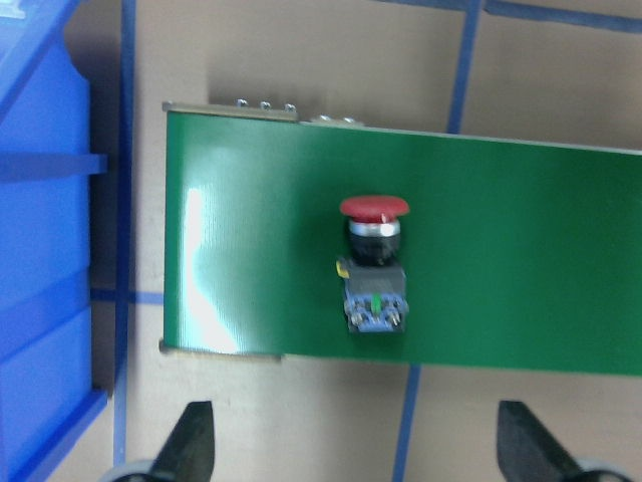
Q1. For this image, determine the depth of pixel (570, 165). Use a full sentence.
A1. The camera is separated from pixel (570, 165) by 28.6 cm.

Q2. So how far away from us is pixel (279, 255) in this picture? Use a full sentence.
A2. The range from the camera to pixel (279, 255) is 29.4 cm.

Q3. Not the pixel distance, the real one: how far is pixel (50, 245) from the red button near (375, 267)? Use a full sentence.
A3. A string stretched from pixel (50, 245) to the red button near (375, 267) would measure 20.5 cm.

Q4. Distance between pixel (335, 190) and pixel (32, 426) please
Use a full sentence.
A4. The estimated distance from pixel (32, 426) to pixel (335, 190) is 24.0 cm.

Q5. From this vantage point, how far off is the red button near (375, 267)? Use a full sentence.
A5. The red button near (375, 267) is at a depth of 28.0 cm.

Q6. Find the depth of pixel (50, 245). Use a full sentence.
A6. From the viewpoint of this photo, pixel (50, 245) is 29.4 cm away.

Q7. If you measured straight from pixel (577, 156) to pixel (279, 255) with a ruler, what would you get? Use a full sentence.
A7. Going straight from pixel (577, 156) to pixel (279, 255) covers 19.4 cm.

